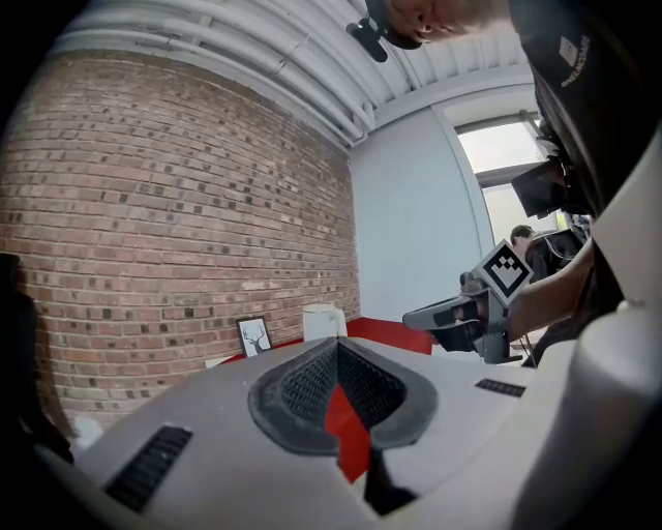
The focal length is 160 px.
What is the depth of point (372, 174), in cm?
144.3
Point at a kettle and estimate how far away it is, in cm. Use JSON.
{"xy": [323, 323], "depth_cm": 55.2}
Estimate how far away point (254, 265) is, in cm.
77.7
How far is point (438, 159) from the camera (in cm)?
102.9
